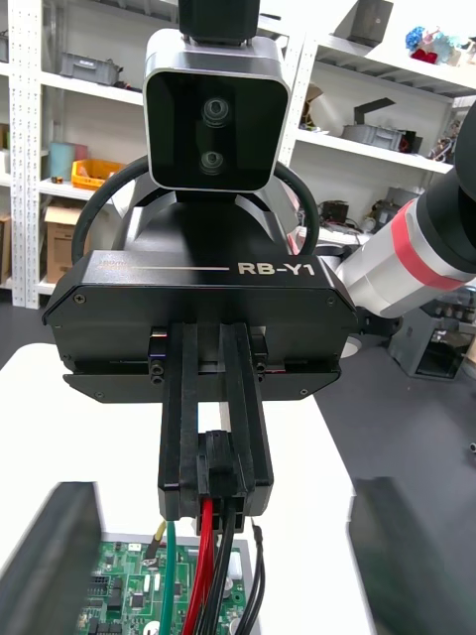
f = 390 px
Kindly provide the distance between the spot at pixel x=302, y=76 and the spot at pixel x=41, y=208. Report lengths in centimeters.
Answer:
176.3 cm
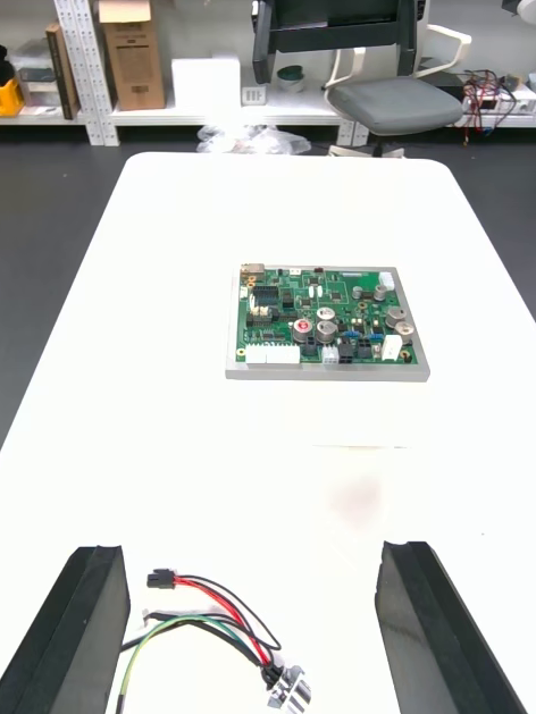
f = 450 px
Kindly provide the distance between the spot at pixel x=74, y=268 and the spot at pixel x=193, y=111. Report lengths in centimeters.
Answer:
122.9 cm
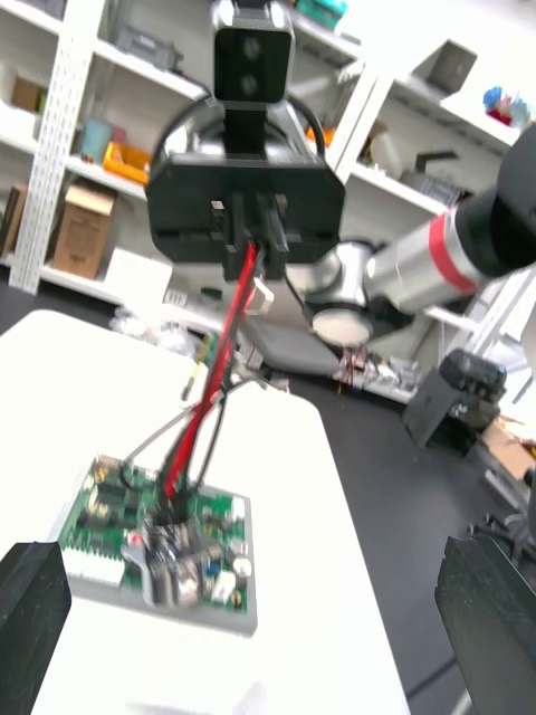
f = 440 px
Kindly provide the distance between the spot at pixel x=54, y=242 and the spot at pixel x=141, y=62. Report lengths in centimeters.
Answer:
110.0 cm
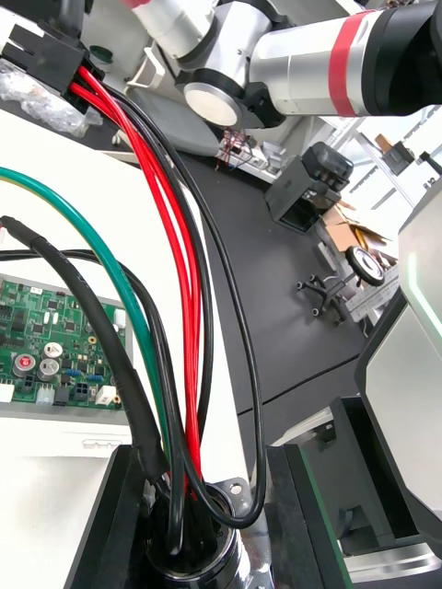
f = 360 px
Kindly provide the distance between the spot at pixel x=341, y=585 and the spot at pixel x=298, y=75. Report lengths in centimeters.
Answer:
42.2 cm
